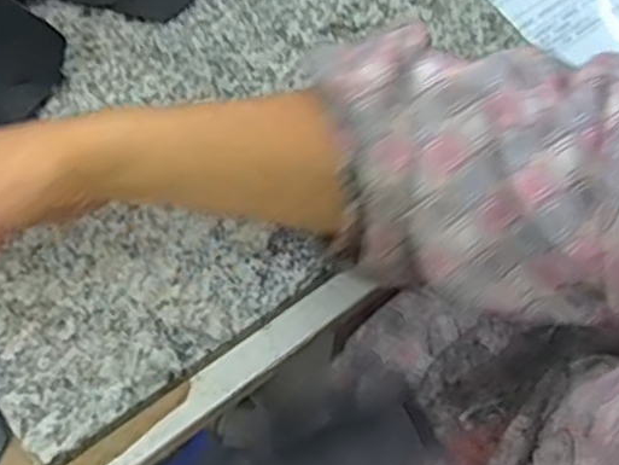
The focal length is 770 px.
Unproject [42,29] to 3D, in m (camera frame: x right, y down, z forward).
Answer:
(-0.162, -0.123, 0.466)

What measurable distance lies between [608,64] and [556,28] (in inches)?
9.42

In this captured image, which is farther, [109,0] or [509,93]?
[109,0]

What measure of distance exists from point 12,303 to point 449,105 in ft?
0.950

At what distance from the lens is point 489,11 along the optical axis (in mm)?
506

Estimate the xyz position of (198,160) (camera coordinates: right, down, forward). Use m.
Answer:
(-0.050, -0.033, 0.347)

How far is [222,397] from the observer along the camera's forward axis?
46.6 cm

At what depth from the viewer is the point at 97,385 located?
0.441m

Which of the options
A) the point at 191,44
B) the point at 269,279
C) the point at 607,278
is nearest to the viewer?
the point at 607,278

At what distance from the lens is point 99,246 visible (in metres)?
0.466

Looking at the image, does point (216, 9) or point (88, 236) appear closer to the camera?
point (88, 236)

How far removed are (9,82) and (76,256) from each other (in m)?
0.120

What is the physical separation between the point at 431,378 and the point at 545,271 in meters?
0.221

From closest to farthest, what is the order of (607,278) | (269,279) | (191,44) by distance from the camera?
(607,278), (269,279), (191,44)

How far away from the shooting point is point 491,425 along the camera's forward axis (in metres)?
0.457

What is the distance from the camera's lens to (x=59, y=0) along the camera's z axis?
0.511m

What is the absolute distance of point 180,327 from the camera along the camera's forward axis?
45.0 centimetres

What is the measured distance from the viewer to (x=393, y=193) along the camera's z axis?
1.049ft

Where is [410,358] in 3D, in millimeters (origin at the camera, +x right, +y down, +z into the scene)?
(71, 88, 539)

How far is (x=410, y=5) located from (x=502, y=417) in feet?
0.893

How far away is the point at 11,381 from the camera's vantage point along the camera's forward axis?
1.453 feet

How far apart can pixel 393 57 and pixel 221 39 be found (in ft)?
0.674

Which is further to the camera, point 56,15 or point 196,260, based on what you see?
point 56,15
